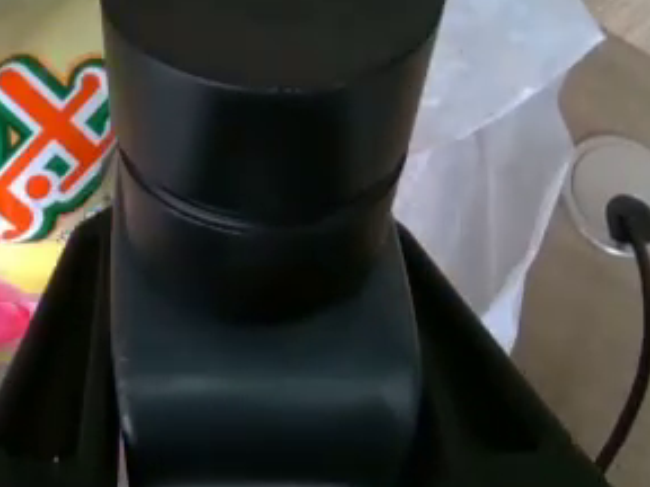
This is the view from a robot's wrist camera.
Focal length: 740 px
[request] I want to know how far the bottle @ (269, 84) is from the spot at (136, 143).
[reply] About 0.7 inches apart.
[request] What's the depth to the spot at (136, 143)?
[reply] Close to 2.7 inches.
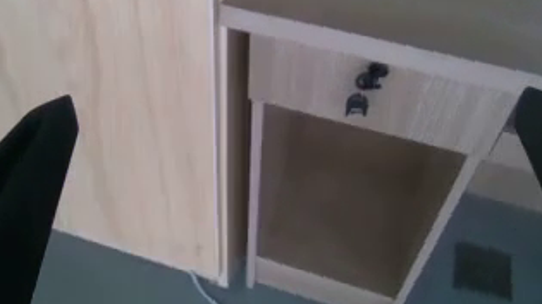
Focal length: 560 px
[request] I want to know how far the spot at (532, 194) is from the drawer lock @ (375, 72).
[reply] About 27.4 inches apart.
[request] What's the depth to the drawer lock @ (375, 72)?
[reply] Close to 22.1 inches.
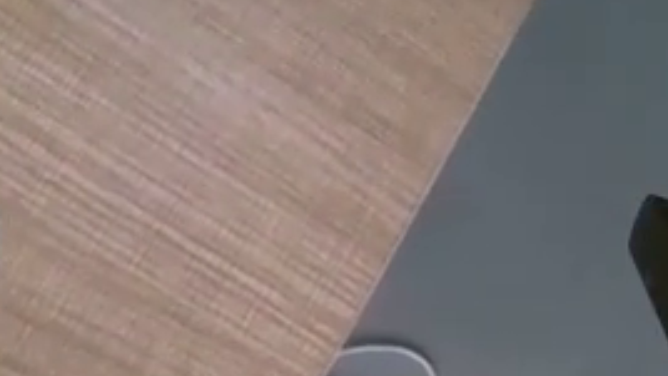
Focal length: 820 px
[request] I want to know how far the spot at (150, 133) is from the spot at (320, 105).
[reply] About 2.3 inches apart.
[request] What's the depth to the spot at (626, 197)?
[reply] Close to 42.6 inches.
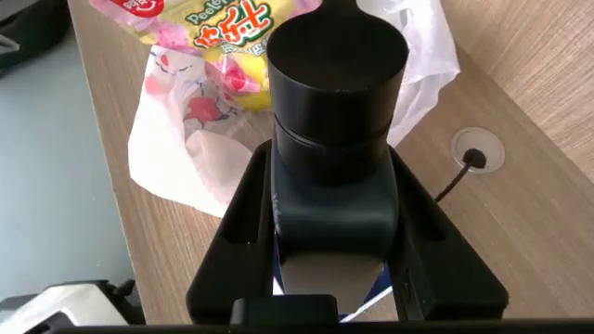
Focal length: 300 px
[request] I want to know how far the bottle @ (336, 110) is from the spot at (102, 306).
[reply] About 39.7 inches apart.
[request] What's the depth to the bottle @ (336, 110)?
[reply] Close to 2.5 inches.
